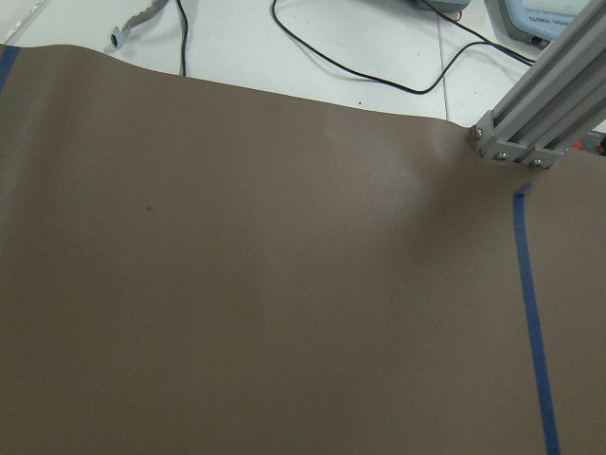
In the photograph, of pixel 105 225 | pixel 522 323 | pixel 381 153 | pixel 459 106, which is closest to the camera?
pixel 105 225

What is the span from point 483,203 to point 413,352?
0.138 meters

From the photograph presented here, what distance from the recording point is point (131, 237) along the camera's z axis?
0.938 ft

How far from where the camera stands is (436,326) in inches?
11.83

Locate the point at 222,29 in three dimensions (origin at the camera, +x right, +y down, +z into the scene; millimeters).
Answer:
(-95, -234, 515)

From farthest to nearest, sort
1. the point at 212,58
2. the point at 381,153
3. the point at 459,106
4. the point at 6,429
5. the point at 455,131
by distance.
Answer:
the point at 459,106 > the point at 212,58 > the point at 455,131 > the point at 381,153 > the point at 6,429

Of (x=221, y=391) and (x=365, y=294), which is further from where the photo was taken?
(x=365, y=294)

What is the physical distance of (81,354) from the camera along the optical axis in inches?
9.93

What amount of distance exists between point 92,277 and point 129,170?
0.258 ft

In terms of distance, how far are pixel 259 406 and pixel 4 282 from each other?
0.168m

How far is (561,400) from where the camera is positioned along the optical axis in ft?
0.970

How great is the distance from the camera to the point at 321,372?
27.4 cm

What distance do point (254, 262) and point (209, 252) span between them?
1.18 inches

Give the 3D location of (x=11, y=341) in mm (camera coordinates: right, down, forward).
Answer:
(-165, 63, 248)

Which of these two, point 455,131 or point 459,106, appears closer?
point 455,131

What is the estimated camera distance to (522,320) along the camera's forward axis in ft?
1.031

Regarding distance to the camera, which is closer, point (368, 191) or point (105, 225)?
point (105, 225)

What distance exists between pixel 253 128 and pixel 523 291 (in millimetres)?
235

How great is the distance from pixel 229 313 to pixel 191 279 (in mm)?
33

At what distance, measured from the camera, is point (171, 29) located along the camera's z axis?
0.500 m

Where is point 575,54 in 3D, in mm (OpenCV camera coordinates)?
(168, -109, 271)

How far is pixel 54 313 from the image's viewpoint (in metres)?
0.259

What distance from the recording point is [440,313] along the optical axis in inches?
12.01
